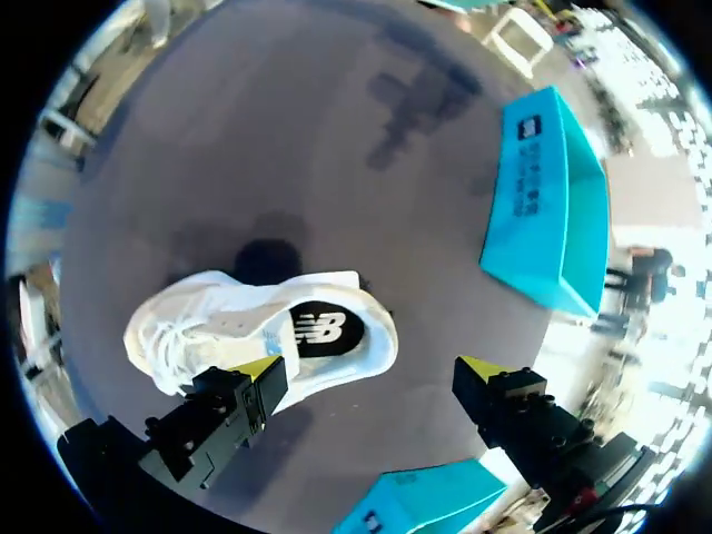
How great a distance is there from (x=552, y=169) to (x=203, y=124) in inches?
18.13

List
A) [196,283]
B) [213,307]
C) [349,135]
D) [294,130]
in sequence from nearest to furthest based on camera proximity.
1. [213,307]
2. [196,283]
3. [294,130]
4. [349,135]

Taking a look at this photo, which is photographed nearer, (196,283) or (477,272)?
(196,283)

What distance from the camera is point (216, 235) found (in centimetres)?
20.8

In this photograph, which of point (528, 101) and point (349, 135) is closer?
point (349, 135)

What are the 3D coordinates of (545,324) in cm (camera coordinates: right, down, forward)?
(42.3, 12.3, 44.6)

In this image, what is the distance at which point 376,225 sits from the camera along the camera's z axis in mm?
271

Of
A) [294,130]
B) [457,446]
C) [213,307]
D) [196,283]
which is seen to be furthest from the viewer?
[457,446]

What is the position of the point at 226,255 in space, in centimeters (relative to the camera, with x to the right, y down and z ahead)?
(-15.4, -1.9, 21.4)

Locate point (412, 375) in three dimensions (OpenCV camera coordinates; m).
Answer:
(0.058, 0.146, 0.311)

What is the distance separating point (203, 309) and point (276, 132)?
0.670 ft

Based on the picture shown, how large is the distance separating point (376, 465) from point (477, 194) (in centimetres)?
48.9

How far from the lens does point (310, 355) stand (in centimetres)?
21.2

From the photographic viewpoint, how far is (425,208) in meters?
0.29

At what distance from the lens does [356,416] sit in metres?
0.29

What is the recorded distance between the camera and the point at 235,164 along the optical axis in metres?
0.21

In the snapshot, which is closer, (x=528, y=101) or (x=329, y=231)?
(x=329, y=231)

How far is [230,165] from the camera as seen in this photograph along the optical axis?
0.20 meters

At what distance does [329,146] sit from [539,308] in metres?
0.51

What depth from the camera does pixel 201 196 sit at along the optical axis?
196 mm

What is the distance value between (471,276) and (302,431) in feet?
1.09

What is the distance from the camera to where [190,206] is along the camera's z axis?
192 mm

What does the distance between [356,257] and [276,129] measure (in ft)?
0.59
